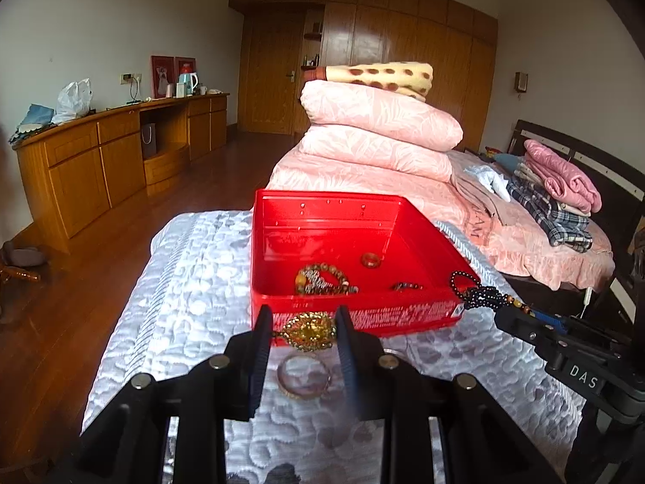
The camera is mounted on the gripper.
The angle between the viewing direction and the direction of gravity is 59 deg.
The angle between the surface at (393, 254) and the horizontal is 2 deg.
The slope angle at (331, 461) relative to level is 0 deg.
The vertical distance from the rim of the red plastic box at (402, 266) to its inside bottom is 2.6 inches.
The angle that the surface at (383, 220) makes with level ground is 88 deg.
